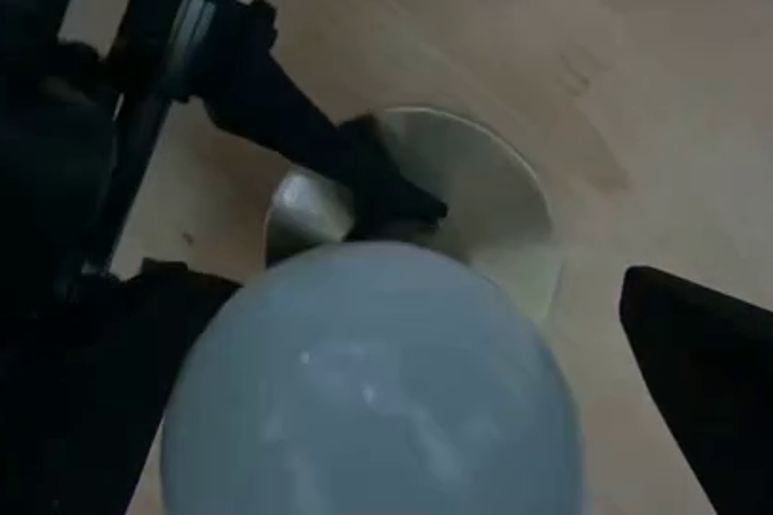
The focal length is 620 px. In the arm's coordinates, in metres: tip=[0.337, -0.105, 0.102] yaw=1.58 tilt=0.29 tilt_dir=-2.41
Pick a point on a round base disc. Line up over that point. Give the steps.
Round base disc: at (455, 158)
Where the gripper would land: (403, 282)
Error right in the picture ~ 0.006 m
Error up in the picture ~ 0.010 m
Picture right, in the arm's axes = (cos(yaw), sin(yaw)) = (cos(1.58), sin(1.58)) = (-0.009, 1.000)
Picture up, in the arm's axes = (-sin(yaw), cos(yaw)) = (-1.000, -0.009)
Move = error right * picture right + error up * picture up = 0.006 * (-0.009, 1.000) + 0.010 * (-1.000, -0.009) = (-0.010, 0.006) m
New position = tip + move = (0.337, -0.105) + (-0.010, 0.006) = (0.327, -0.099) m
Distance to move = sqrt((-0.010)**2 + 0.006**2) = 0.012 m
Already lined up (within 0.02 m)? 0.012 < 0.02, so yes
